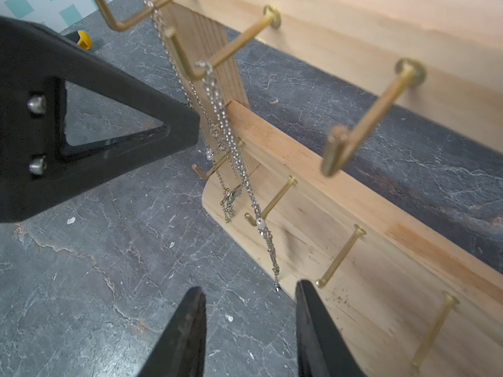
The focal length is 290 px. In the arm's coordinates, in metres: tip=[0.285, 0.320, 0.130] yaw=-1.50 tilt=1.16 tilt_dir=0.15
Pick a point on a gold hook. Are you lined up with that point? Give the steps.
Gold hook: at (345, 141)
Going straight down, the gripper lands at: (283, 354)
Gap right in the image ≈ 0.030 m
Gap up in the image ≈ 0.015 m
Image right, in the arm's axes = (cos(yaw), sin(yaw)) = (cos(-1.50), sin(-1.50)) = (0.071, -0.997)
Image up, in the arm's axes = (-sin(yaw), cos(yaw)) = (0.997, 0.071)
Move = gap right * image right + gap up * image up = 0.030 * (0.071, -0.997) + 0.015 * (0.997, 0.071) = (0.017, -0.029) m
New position = tip + move = (0.285, 0.320) + (0.017, -0.029) = (0.302, 0.291) m
Distance to move = sqrt(0.017^2 + (-0.029)^2) = 0.034 m
Lined up (within 0.02 m)? 0.034 >= 0.02, so no
